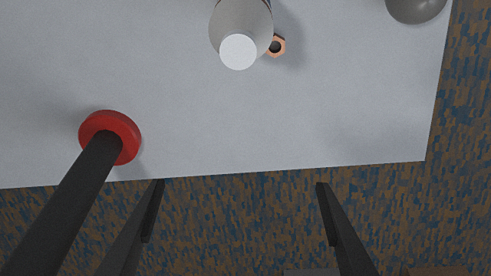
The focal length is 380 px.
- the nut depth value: 0.49 m
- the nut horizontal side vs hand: right
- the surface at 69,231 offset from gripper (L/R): left 0.18 m
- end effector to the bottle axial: 0.18 m
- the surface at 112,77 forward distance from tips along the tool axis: 0.37 m
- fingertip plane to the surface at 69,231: 0.16 m
